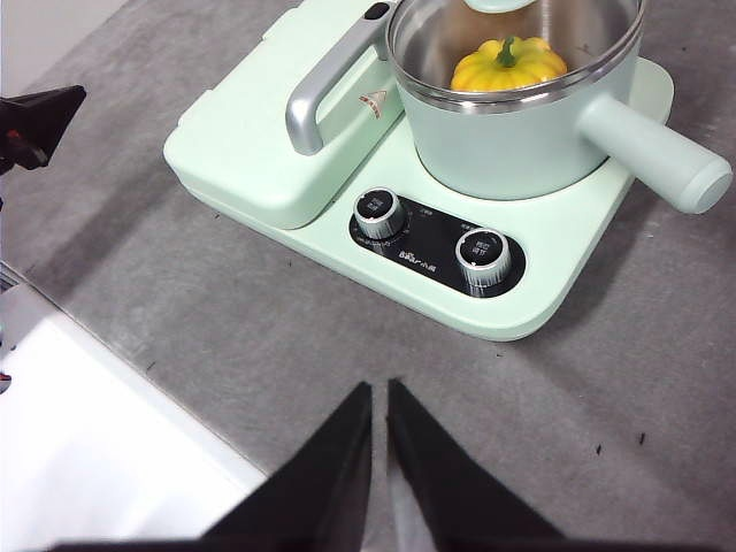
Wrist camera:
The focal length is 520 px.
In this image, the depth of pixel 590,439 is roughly 12.5 inches.
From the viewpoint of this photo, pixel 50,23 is 30.0 inches away.
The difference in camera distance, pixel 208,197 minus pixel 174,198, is -3.9 inches.
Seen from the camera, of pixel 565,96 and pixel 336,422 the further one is pixel 565,96.
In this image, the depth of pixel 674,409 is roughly 12.4 inches.
